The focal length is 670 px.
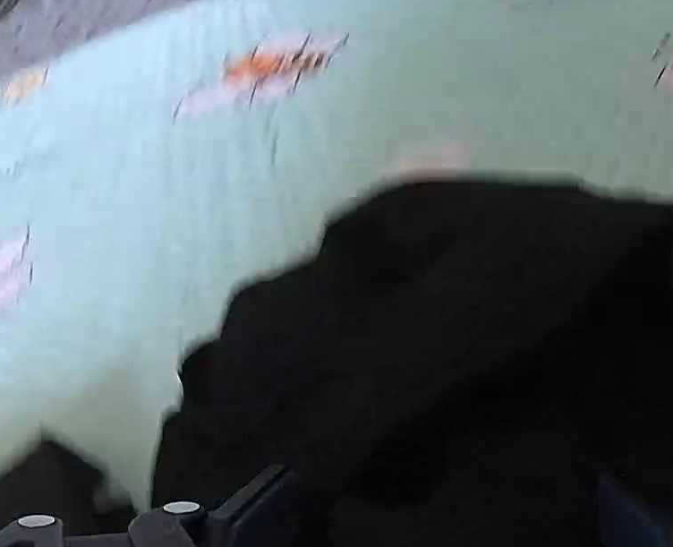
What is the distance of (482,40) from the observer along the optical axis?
51.6 centimetres

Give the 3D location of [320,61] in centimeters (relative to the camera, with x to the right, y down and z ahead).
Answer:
(-1.8, -18.5, 56.2)

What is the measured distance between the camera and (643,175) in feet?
1.057

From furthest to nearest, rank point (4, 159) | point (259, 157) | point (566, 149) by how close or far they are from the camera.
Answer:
point (4, 159) → point (259, 157) → point (566, 149)

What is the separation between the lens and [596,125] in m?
0.371

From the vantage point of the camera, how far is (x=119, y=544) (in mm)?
92

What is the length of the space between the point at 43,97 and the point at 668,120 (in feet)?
2.248

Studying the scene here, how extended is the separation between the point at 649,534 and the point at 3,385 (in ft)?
1.099

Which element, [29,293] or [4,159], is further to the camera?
[4,159]

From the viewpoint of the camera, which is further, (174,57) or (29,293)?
(174,57)

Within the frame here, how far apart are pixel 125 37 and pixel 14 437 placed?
0.690 metres

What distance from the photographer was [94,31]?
972 millimetres

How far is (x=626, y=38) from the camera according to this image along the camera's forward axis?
46.7cm

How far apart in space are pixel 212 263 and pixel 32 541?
10.83 inches

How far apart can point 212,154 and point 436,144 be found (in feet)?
0.543

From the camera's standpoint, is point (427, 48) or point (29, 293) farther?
point (427, 48)

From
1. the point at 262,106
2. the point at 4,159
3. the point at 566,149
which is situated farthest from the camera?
the point at 4,159

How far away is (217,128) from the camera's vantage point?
502mm

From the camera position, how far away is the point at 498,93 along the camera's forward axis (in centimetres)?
43.3

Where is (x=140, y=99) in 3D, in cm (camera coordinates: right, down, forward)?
(-19.4, -16.8, 61.3)

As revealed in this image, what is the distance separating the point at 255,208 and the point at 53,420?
16.8 cm

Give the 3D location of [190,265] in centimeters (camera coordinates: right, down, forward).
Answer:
(-8.1, -0.5, 36.3)

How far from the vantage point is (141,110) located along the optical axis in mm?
586
